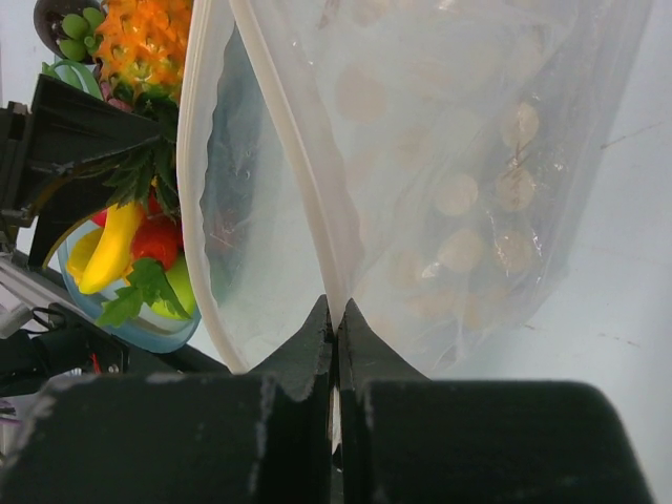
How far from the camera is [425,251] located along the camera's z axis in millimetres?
332

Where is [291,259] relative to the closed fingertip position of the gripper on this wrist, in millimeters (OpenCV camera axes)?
(-44, -9, 238)

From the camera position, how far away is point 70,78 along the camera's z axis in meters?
0.417

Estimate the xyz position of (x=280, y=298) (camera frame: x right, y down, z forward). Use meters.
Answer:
(-0.056, 0.045, 0.398)

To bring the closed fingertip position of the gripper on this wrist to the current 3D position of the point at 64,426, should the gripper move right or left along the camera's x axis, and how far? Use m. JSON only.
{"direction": "left", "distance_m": 0.021}

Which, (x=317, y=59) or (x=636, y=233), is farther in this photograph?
(x=317, y=59)

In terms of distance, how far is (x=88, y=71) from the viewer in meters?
0.411

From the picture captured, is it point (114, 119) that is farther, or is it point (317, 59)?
point (317, 59)

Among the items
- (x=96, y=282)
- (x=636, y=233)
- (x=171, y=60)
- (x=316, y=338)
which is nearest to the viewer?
(x=316, y=338)

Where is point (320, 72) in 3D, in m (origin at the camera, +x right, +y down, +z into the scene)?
(-0.016, -0.152, 0.349)

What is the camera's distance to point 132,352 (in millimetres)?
567

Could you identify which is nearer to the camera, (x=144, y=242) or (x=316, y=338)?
(x=316, y=338)

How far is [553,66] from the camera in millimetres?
277

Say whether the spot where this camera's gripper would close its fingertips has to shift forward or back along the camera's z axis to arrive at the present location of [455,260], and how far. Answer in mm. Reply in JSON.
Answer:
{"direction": "forward", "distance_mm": 174}

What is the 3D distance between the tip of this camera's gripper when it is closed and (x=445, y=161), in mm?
206

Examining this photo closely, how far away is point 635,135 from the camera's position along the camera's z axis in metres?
0.264

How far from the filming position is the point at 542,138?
0.286 metres

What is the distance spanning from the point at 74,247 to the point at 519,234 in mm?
455

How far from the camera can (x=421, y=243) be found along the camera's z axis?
1.092 ft

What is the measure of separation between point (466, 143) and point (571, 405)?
0.300 m

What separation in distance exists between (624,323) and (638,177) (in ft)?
0.322

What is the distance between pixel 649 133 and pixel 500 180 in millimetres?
93

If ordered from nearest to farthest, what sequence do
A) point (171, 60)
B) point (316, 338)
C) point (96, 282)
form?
point (316, 338) < point (171, 60) < point (96, 282)

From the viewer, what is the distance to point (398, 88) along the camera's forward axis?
12.99 inches

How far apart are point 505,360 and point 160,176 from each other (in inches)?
12.43

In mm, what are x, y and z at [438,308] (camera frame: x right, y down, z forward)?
(81, 46, 334)

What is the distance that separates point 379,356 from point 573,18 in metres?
0.288
